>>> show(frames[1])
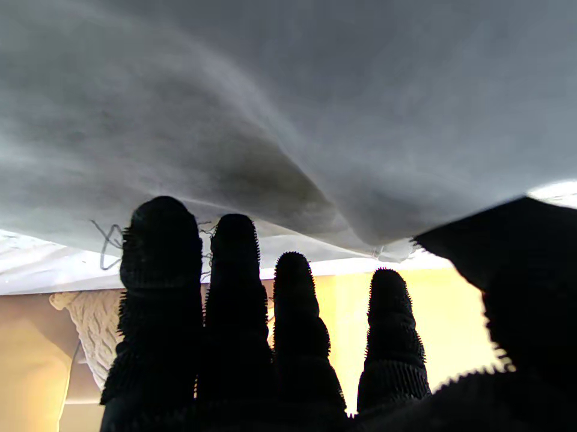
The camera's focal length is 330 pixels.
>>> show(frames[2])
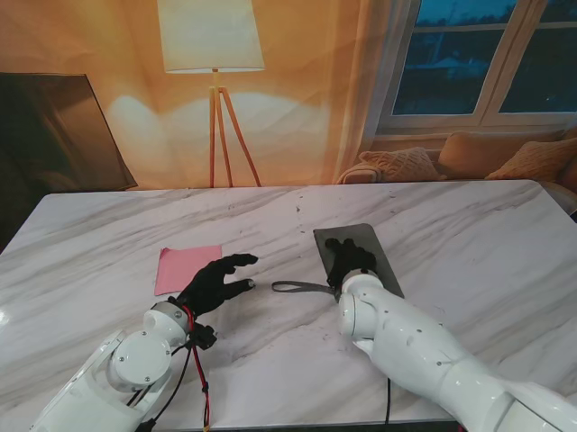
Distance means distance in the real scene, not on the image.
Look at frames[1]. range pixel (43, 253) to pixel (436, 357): 41.8cm.
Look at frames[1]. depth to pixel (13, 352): 44.1cm.
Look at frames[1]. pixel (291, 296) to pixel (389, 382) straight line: 4.6cm.
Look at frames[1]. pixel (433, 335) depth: 41.0cm.
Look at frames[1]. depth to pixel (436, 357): 39.8cm.
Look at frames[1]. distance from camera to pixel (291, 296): 12.7cm.
